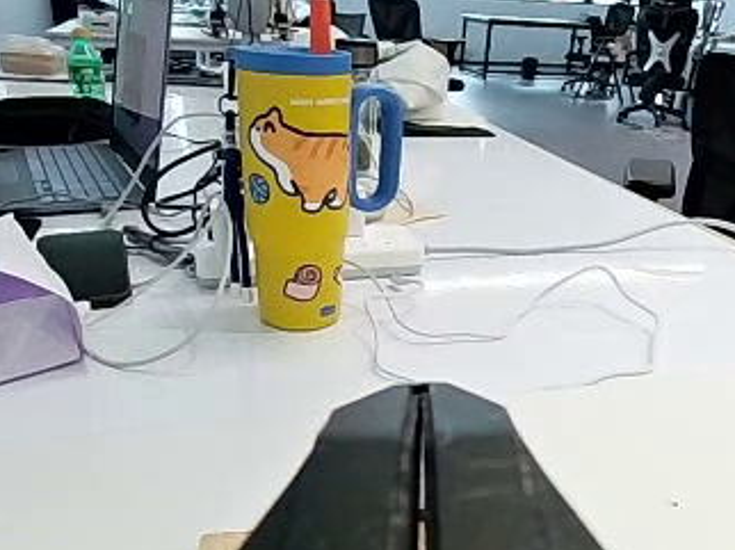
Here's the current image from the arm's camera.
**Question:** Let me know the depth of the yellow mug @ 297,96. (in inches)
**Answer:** about 18.9 in

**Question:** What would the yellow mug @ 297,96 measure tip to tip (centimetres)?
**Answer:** about 20.6 cm

